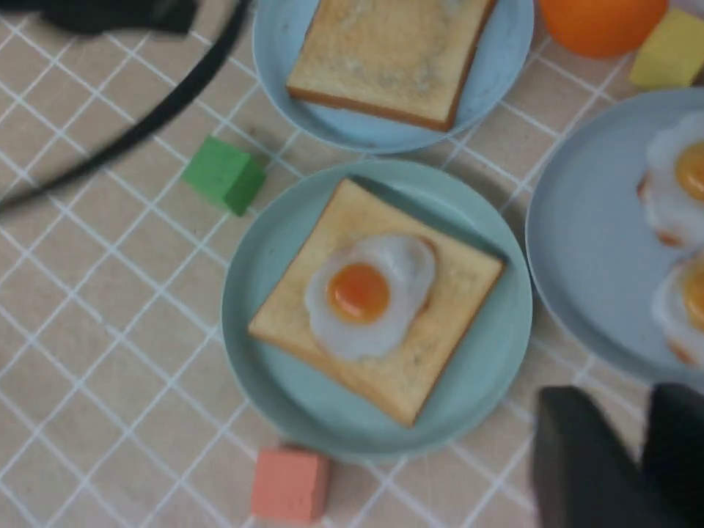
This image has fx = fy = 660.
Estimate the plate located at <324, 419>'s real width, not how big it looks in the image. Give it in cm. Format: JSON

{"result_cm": 18.6}

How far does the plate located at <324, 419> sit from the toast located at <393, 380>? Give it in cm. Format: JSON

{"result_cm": 5.1}

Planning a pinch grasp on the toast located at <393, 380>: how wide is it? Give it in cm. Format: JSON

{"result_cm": 11.2}

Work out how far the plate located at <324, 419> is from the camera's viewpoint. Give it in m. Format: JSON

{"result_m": 0.401}

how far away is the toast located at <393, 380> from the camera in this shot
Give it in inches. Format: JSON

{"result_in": 15.2}

